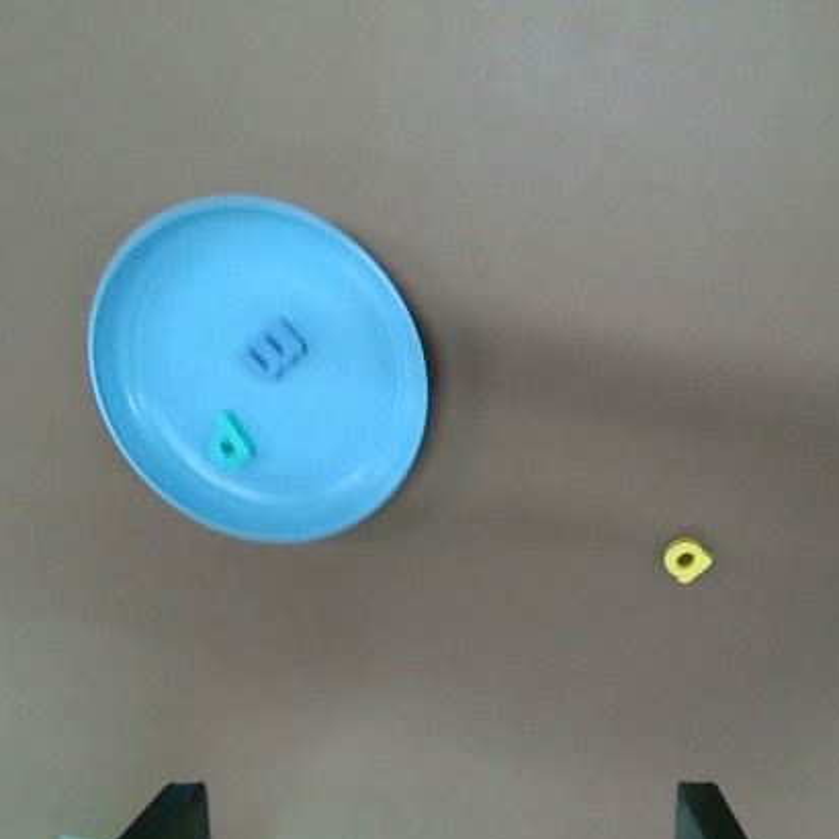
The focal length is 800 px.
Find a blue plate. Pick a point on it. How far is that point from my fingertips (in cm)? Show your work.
Where the fingertips would meet: pixel (445, 799), depth ≈ 16.4 cm
Blue plate: pixel (258, 359), depth ≈ 46.4 cm
Ahead = object depth - fingertip depth = 46.4 - 16.4 = 30.0 cm
Right of the fingertips ≈ -12.8 cm
Down from the fingertips ≈ -14.5 cm
Straight-line distance = √(ahead² + right² + down²) = √(30.0² + (-12.8)² + (-14.5)²) = 35.7 cm
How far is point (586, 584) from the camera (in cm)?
50.9
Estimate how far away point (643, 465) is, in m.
0.475
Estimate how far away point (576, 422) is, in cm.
46.9
